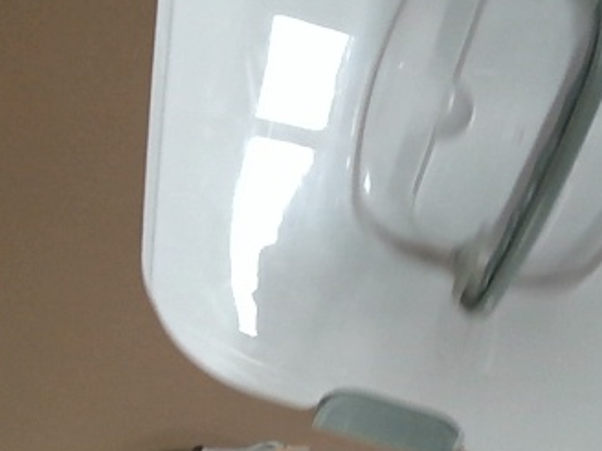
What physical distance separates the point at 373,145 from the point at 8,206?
35.2cm

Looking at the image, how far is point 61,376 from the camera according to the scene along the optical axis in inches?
24.21

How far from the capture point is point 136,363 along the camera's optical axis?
582mm

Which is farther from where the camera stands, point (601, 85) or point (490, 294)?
point (490, 294)

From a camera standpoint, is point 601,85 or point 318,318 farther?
point 318,318

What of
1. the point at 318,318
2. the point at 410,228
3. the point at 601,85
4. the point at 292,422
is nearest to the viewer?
the point at 601,85

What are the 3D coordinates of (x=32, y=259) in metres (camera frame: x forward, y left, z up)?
(0.537, 0.190, -0.024)

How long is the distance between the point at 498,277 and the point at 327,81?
0.084 metres

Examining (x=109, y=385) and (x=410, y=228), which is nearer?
(x=410, y=228)

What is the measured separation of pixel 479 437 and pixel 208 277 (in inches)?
5.40

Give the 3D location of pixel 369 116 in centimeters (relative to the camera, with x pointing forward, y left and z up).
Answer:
(23.0, -2.3, 3.5)

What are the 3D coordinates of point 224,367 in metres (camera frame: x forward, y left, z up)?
(0.317, 0.032, -0.062)

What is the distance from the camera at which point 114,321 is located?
1.825 feet

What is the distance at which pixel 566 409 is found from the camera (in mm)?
285

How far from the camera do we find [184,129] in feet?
0.814

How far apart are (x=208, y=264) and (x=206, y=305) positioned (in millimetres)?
22

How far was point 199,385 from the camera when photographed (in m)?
0.579

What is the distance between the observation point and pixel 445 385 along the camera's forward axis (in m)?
0.292

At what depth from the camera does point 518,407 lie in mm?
290

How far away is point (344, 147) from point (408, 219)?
0.035 m

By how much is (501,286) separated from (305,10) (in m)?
0.108

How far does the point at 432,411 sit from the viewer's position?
0.992ft

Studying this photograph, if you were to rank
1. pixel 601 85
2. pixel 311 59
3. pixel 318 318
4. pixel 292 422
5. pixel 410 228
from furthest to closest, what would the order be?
pixel 292 422, pixel 318 318, pixel 410 228, pixel 311 59, pixel 601 85
